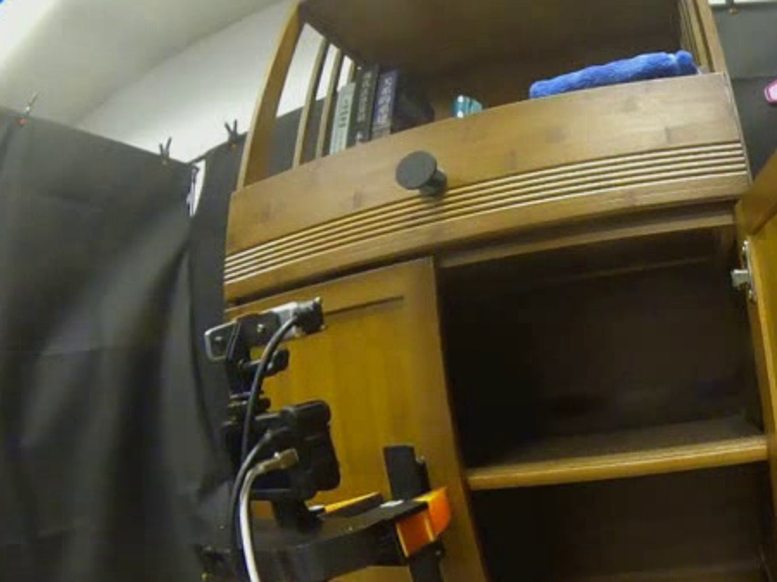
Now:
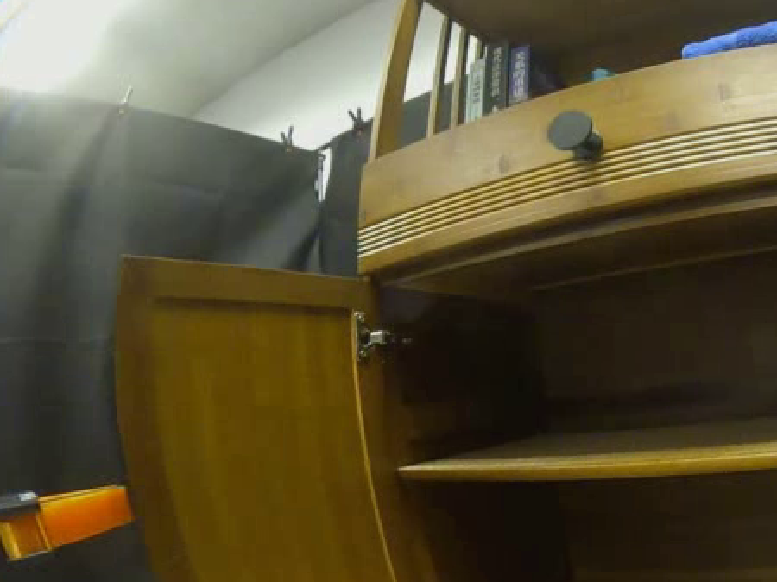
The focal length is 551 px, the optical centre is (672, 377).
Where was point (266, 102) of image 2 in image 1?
[151, 110]
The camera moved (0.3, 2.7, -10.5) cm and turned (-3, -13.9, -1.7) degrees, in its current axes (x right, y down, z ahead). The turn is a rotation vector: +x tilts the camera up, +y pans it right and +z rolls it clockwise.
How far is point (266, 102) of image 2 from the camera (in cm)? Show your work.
Same point in image 1: (151, 110)
Lens distortion: too large to triangulate
Estimated depth: about 151.4 cm
